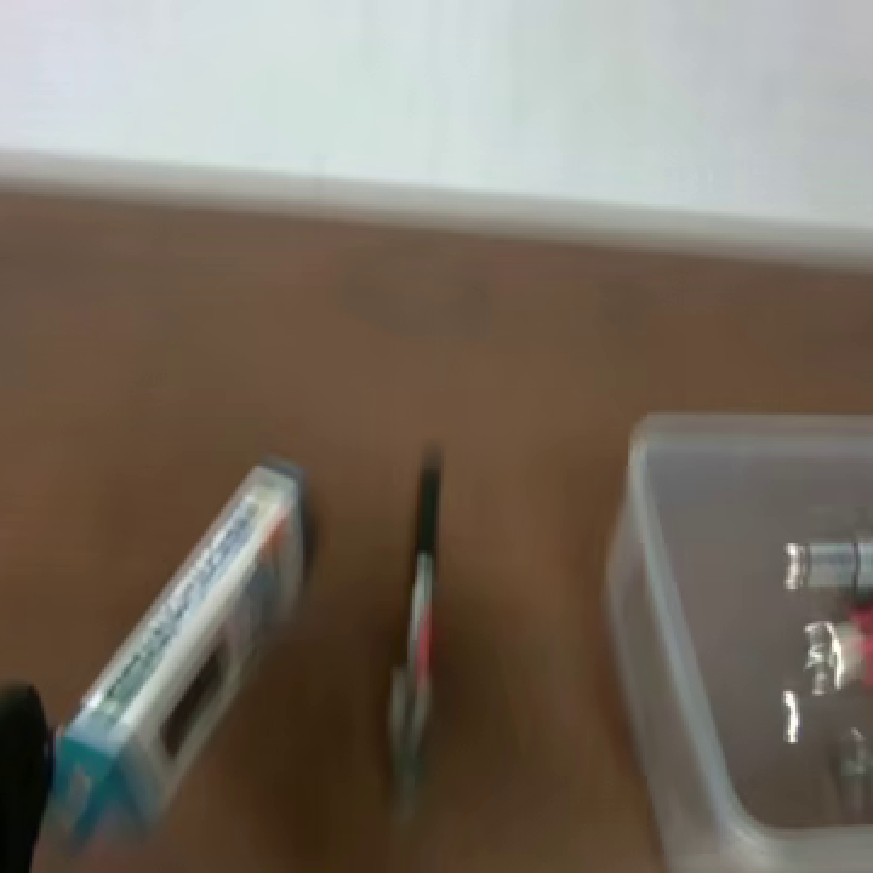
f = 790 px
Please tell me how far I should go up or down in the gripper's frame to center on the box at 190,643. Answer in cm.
12.4 down
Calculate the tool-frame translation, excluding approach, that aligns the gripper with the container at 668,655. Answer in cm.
6.4 to the right and 13.1 down
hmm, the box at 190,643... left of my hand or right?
left
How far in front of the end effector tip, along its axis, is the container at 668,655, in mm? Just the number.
158
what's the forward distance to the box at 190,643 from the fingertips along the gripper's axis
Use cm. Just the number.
15.6
